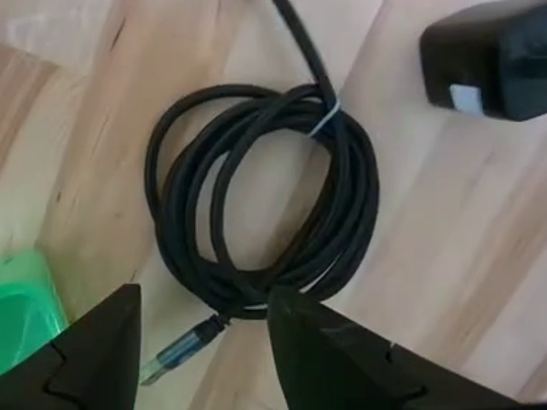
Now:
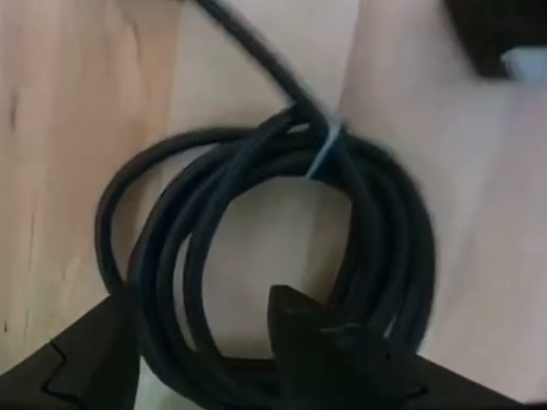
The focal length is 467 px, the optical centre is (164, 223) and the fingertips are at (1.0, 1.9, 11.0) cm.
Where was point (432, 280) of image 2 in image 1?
[370, 234]
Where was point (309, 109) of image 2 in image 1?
[323, 87]
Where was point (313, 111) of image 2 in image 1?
[325, 89]
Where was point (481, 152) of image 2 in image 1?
[421, 152]
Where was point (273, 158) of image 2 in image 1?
[291, 114]
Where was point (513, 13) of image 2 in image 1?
[460, 61]
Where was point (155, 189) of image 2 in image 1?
[201, 121]
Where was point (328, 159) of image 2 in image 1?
[326, 126]
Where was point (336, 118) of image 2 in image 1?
[338, 99]
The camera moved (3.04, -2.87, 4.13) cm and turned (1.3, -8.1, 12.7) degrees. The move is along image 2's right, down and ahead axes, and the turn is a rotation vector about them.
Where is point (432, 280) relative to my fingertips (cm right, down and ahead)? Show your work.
In image 1: (370, 234)
Lens distortion: small
With the camera's turn undone = (370, 234) rotated by (-1.3, 8.1, -12.7) degrees = (452, 189)
Parallax in y = 189 − 280 = -91 px
Pixels from centre = 189 − 223 = -34 px
Depth = (focal length × move down − pixels from centre × move ahead) ÷ parallax = (467 × (-2.87) − (-34) × 4.13) ÷ (-91) = (-1340.29 − (-140.42)) ÷ (-91) = -1199.87 ÷ (-91) = 13.2 cm
Right of the camera = (x − centre x) × depth ÷ focal length = (432 − 164) × 13.2 ÷ 467 = 7.6 cm
Down from the camera = (y − centre y) × depth ÷ focal length = (280 − 223) × 13.2 ÷ 467 = 1.6 cm
From the fingertips = (right, down, depth) − fingertips = (7.6, 1.6, 13.2) − (1.0, 1.9, 11.0) = (6.6, -0.3, 2.2) cm
If I closed now, would that point be between the fingertips? no
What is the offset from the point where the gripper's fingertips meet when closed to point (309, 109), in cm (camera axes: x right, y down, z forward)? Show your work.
In image 1: (323, 87)
Lens distortion: small
With the camera's turn undone = (323, 87) rotated by (-1.3, 8.1, -12.7) degrees = (364, 51)
Parallax in y = 51 − 109 = -58 px
Pixels from centre = 51 − 223 = -172 px
Depth = (focal length × move down − pixels from centre × move ahead) ÷ parallax = (467 × (-2.87) − (-172) × 4.13) ÷ (-58) = (-1340.29 − (-710.36)) ÷ (-58) = -629.93 ÷ (-58) = 10.9 cm
Right of the camera = (x − centre x) × depth ÷ focal length = (309 − 164) × 10.9 ÷ 467 = 3.4 cm
Down from the camera = (y − centre y) × depth ÷ focal length = (109 − 223) × 10.9 ÷ 467 = -2.7 cm
From the fingertips = (right, down, depth) − fingertips = (3.4, -2.7, 10.9) − (1.0, 1.9, 11.0) = (2.4, -4.6, -0.1) cm
If I closed now, would that point be between the fingertips? no
